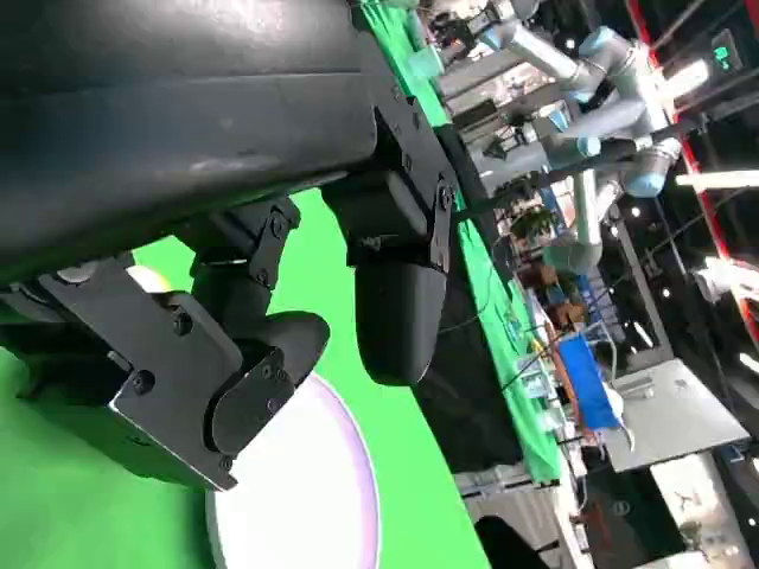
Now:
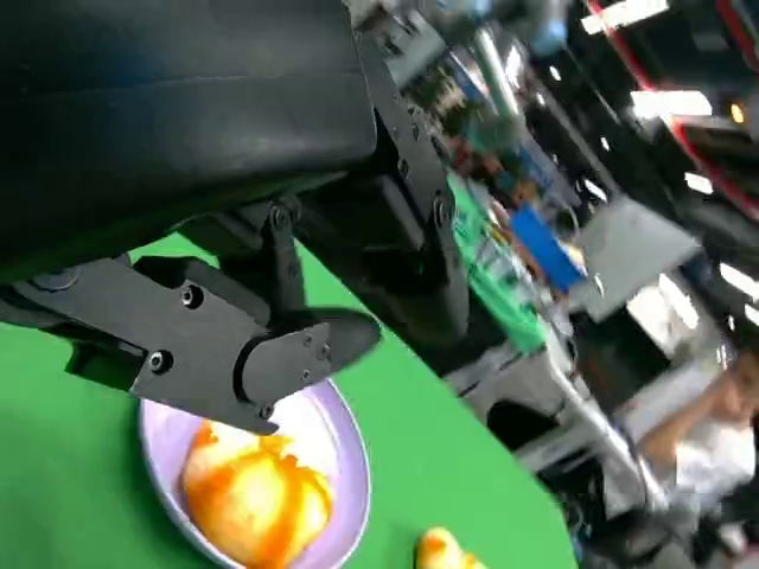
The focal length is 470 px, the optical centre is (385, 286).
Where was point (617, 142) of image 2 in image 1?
[678, 297]
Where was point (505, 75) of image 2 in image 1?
[594, 206]
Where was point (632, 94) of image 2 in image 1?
[708, 257]
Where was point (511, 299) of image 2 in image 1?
[539, 421]
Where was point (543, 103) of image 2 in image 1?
[616, 236]
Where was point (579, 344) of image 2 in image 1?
[589, 490]
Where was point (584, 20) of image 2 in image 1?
[679, 177]
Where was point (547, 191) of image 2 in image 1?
[595, 317]
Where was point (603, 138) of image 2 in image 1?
[666, 289]
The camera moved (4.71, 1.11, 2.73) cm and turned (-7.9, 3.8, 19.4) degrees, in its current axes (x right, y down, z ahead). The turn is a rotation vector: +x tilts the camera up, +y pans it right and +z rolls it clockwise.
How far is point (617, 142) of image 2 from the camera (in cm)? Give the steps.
In image 1: (678, 297)
Lens distortion: small
Corrected for the turn = (678, 297) rotated by (7.9, -3.8, -19.4) degrees = (619, 142)
Disparity in x = 619 - 617 = 2 px, too small to triangulate
Depth by eye ≈ 523.7 cm
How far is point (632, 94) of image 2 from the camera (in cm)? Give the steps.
In image 1: (708, 257)
Lens distortion: small
Corrected for the turn = (708, 257) rotated by (7.9, -3.8, -19.4) degrees = (636, 94)
Disparity in x = 636 - 632 = 4 px, too small to triangulate
Depth by eye ≈ 505.0 cm
